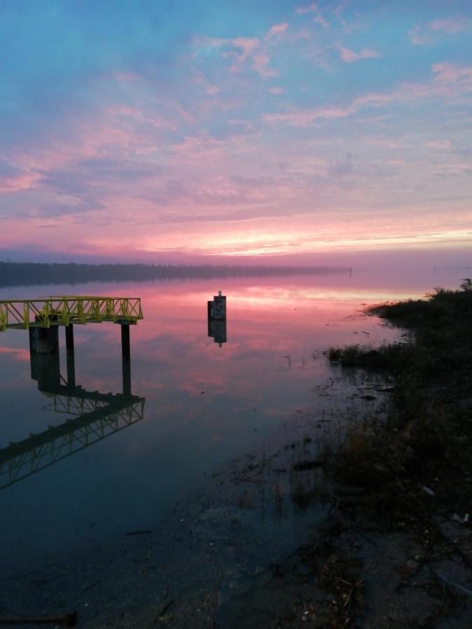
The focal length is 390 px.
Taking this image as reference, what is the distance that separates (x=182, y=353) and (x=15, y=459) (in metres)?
13.3

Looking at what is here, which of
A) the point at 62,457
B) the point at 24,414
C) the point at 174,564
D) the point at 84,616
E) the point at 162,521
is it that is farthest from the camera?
the point at 24,414

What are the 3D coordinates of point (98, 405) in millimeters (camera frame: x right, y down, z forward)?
(-5661, 3750, 15930)

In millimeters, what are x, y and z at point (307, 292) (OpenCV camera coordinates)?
(13270, -4098, 72125)

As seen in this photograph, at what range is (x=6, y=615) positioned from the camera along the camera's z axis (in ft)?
18.3

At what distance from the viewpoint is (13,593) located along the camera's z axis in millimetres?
6070

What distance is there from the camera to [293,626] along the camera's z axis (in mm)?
4934

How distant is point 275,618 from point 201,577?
1457mm

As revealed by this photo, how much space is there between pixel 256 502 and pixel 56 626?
163 inches

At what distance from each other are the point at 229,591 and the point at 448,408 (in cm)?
871

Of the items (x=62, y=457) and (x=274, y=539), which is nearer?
(x=274, y=539)

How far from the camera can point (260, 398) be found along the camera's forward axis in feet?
51.5

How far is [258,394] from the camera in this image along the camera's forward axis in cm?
1611

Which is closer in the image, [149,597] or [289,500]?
[149,597]

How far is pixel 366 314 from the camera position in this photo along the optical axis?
40.1 meters

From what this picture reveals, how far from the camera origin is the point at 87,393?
1756 centimetres

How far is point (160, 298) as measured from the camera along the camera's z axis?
212ft

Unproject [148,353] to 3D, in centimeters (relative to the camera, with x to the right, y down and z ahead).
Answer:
(-549, 244, 2433)

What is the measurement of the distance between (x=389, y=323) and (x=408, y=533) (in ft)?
96.3

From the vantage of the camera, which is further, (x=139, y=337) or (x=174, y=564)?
(x=139, y=337)

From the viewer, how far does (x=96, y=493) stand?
362 inches

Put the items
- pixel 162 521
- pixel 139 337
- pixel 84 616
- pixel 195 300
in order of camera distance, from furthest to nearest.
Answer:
pixel 195 300
pixel 139 337
pixel 162 521
pixel 84 616

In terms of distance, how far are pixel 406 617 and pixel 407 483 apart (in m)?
3.31
